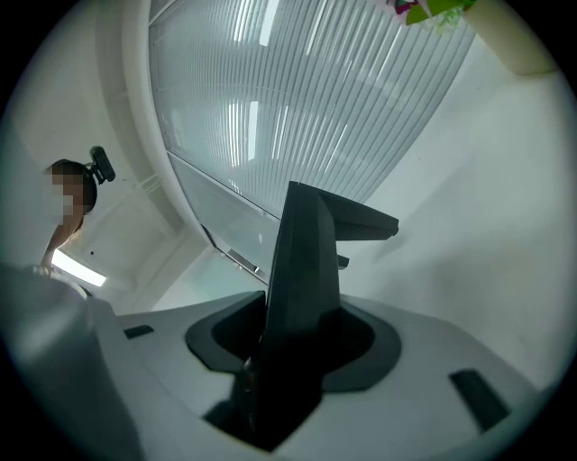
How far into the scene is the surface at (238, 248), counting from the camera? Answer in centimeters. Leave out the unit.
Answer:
146.3
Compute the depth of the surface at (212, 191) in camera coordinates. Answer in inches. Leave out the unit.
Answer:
35.3
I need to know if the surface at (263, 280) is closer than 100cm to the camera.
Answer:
no
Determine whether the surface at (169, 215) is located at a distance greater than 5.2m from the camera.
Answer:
no
